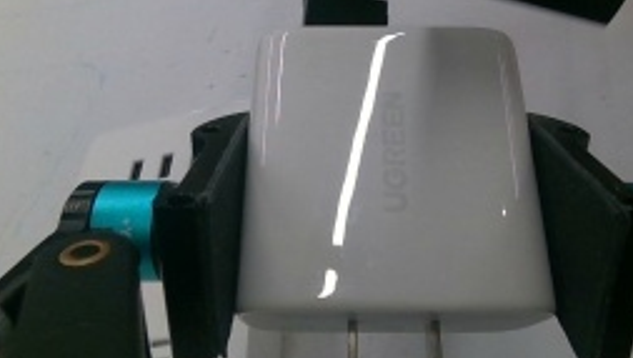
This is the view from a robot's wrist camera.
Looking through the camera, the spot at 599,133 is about 210 mm away.
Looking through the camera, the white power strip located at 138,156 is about 237 mm away.
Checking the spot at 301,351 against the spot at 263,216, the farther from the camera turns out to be the spot at 301,351.
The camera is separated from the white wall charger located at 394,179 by 77 mm.
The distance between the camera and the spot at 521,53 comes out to 248 mm.
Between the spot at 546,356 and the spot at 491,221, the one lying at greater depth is the spot at 546,356.
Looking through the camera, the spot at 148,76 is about 325 mm away.
